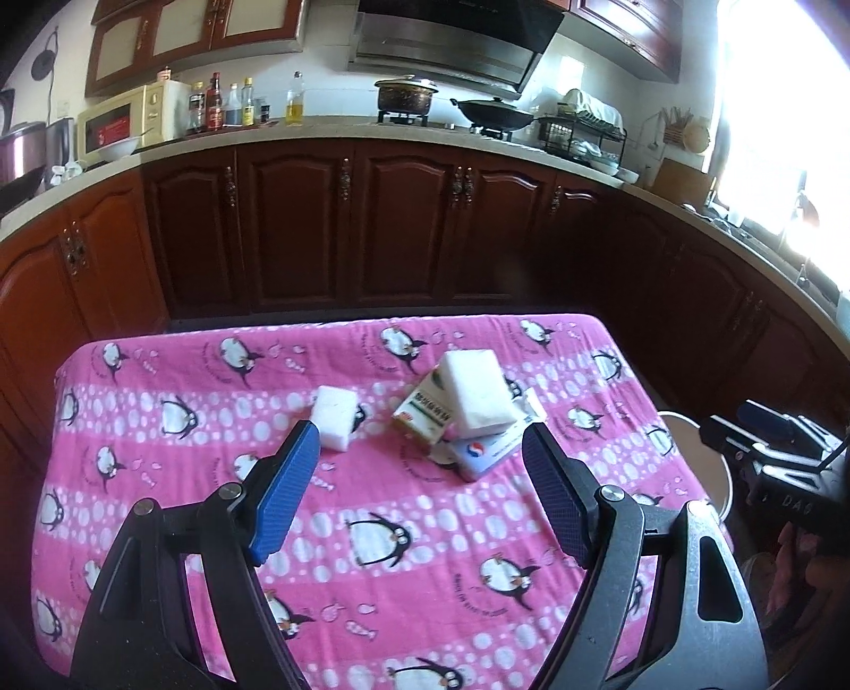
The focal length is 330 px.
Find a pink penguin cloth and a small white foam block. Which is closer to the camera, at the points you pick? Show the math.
Pink penguin cloth: pixel (408, 576), depth ≈ 21.9 cm
Small white foam block: pixel (334, 408), depth ≈ 31.3 cm
Comparison: 21.9 < 31.3
Answer: pink penguin cloth
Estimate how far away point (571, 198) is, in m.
1.222
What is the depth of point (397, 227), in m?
1.157
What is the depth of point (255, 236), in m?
1.029
